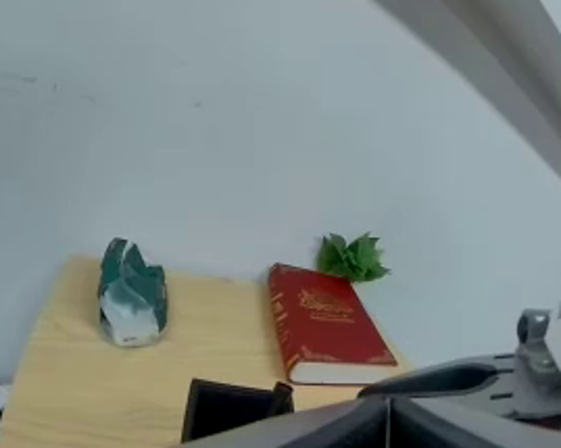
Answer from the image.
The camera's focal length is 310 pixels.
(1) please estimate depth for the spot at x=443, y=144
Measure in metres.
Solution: About 0.653 metres
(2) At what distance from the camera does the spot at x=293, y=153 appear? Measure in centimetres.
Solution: About 59.3 centimetres
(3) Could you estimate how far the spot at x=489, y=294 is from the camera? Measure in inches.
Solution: About 37.6 inches
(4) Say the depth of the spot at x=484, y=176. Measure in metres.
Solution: About 0.724 metres
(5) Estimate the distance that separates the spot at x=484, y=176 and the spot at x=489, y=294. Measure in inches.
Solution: About 20.0 inches
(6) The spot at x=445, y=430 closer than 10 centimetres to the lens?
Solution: Yes
